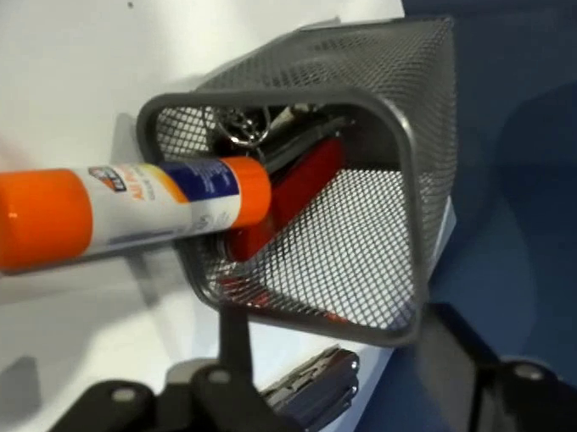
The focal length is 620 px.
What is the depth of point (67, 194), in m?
0.166
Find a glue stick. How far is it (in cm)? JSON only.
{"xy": [51, 215], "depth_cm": 16.2}
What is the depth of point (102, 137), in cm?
21.1
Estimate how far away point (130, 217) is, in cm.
18.1
